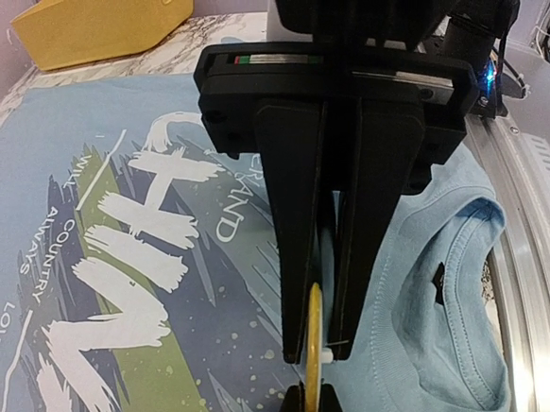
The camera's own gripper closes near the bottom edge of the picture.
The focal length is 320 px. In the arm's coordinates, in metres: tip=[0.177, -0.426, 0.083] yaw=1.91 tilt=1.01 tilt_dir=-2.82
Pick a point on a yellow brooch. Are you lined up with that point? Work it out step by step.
Yellow brooch: at (312, 387)
Spot straight below the gripper: (307, 406)
Offset right in the picture: about 0.001 m
Offset up in the picture: about 0.002 m
Picture right, in the arm's axes = (cos(yaw), sin(yaw)) = (cos(1.91), sin(1.91)) = (-0.333, 0.943)
Picture up, in the arm's axes = (-sin(yaw), cos(yaw)) = (-0.943, -0.333)
Move = offset right * picture right + offset up * picture up = 0.001 * (-0.333, 0.943) + 0.002 * (-0.943, -0.333) = (-0.002, 0.000) m
Target = tip + move = (0.177, -0.426) + (-0.002, 0.000) = (0.175, -0.426) m
Length of the move = sqrt((-0.002)^2 + 0.000^2) = 0.002 m
Lined up (within 0.02 m)? 0.002 < 0.02, so yes
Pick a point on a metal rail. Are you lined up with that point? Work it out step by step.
Metal rail: at (539, 283)
Spot straight below the gripper: (307, 406)
Offset right in the picture: about 0.172 m
Offset up in the picture: about 0.067 m
Picture right, in the arm's axes = (cos(yaw), sin(yaw)) = (cos(1.91), sin(1.91)) = (-0.333, 0.943)
Picture up, in the arm's axes = (-sin(yaw), cos(yaw)) = (-0.943, -0.333)
Move = offset right * picture right + offset up * picture up = 0.172 * (-0.333, 0.943) + 0.067 * (-0.943, -0.333) = (-0.120, 0.140) m
Target = tip + move = (0.177, -0.426) + (-0.120, 0.140) = (0.057, -0.286) m
Length of the move = sqrt((-0.120)^2 + 0.140^2) = 0.184 m
Lined up (within 0.02 m)? 0.184 >= 0.02, so no
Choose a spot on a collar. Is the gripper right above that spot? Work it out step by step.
Collar: at (378, 397)
Spot straight below the gripper: (307, 406)
Offset right in the picture: about 0.038 m
Offset up in the picture: about 0.003 m
Picture right, in the arm's axes = (cos(yaw), sin(yaw)) = (cos(1.91), sin(1.91)) = (-0.333, 0.943)
Picture up, in the arm's axes = (-sin(yaw), cos(yaw)) = (-0.943, -0.333)
Move = offset right * picture right + offset up * picture up = 0.038 * (-0.333, 0.943) + 0.003 * (-0.943, -0.333) = (-0.015, 0.035) m
Target = tip + move = (0.177, -0.426) + (-0.015, 0.035) = (0.162, -0.391) m
Length of the move = sqrt((-0.015)^2 + 0.035^2) = 0.038 m
Lined up (within 0.02 m)? 0.038 >= 0.02, so no
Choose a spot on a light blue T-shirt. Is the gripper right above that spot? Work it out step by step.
Light blue T-shirt: at (113, 312)
Spot straight below the gripper: (307, 406)
Offset right in the picture: about -0.124 m
Offset up in the picture: about 0.048 m
Picture right, in the arm's axes = (cos(yaw), sin(yaw)) = (cos(1.91), sin(1.91)) = (-0.333, 0.943)
Picture up, in the arm's axes = (-sin(yaw), cos(yaw)) = (-0.943, -0.333)
Move = offset right * picture right + offset up * picture up = -0.124 * (-0.333, 0.943) + 0.048 * (-0.943, -0.333) = (-0.004, -0.133) m
Target = tip + move = (0.177, -0.426) + (-0.004, -0.133) = (0.173, -0.559) m
Length of the move = sqrt((-0.004)^2 + (-0.133)^2) = 0.133 m
Lined up (within 0.02 m)? 0.133 >= 0.02, so no
